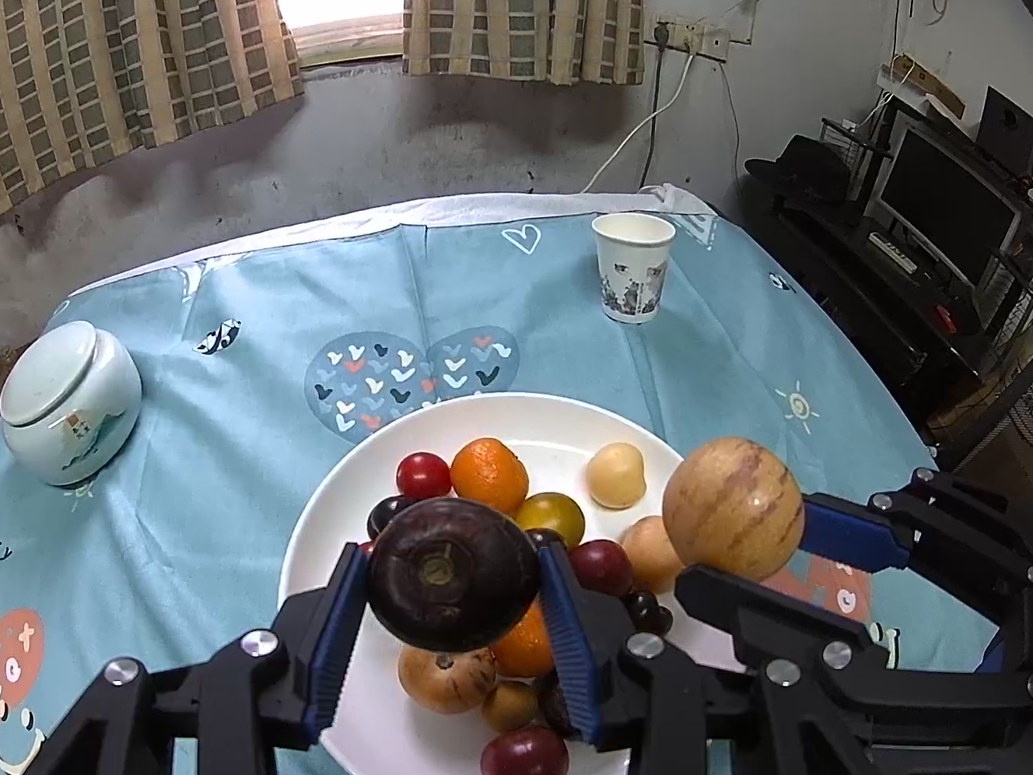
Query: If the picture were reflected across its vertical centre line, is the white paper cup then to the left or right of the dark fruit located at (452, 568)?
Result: Left.
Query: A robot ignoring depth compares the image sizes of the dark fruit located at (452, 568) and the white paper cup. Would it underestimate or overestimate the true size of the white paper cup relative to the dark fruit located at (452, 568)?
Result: Underestimate.
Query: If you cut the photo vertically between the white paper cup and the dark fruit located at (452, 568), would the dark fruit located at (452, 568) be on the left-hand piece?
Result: Yes.
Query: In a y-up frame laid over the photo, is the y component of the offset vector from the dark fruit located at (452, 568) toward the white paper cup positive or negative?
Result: Positive.
